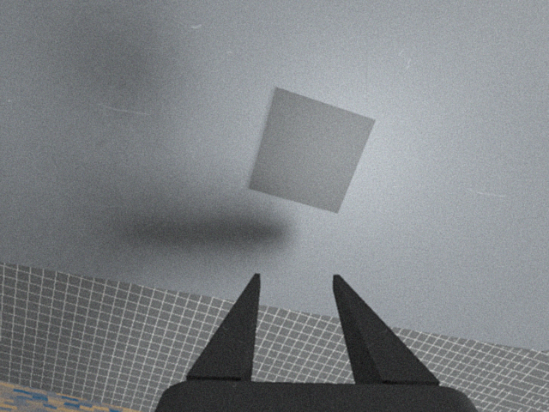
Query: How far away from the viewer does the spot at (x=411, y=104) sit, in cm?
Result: Approximately 18.6 cm.
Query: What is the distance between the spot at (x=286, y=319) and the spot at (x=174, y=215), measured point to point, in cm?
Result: Approximately 14.9 cm.
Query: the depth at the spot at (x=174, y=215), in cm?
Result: Approximately 21.1 cm.
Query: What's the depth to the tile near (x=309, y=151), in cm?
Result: Approximately 19.4 cm.
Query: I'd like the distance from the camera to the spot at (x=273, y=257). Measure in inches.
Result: Approximately 8.9 in.
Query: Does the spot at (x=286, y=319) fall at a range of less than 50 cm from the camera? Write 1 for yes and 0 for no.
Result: 1
